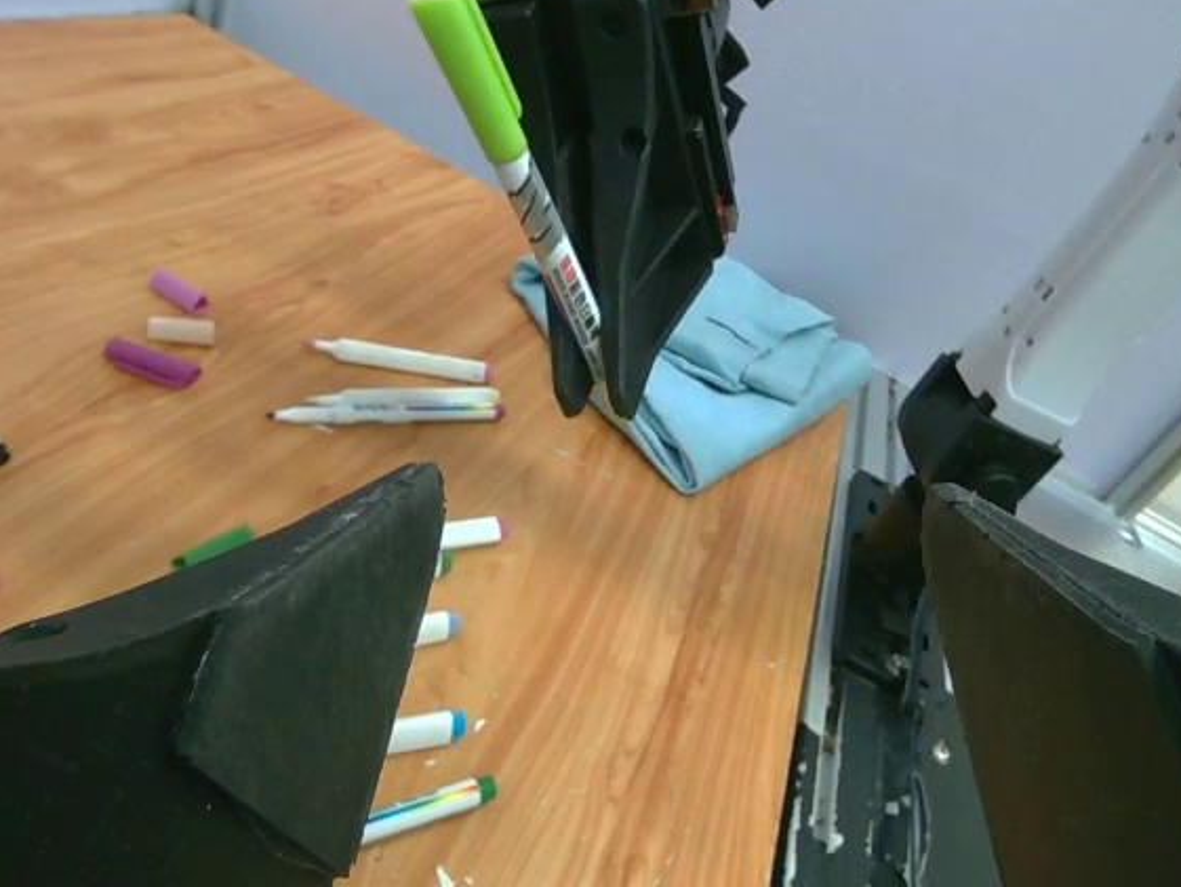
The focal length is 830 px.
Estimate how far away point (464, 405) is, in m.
0.479
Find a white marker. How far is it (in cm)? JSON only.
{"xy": [354, 350], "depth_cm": 47.6}
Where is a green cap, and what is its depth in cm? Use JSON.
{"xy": [451, 22], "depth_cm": 17.8}
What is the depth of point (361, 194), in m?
0.638
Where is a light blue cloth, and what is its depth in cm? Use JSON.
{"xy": [756, 365], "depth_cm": 62.8}
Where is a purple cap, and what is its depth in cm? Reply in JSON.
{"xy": [133, 359], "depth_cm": 39.8}
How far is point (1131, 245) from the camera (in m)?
0.392
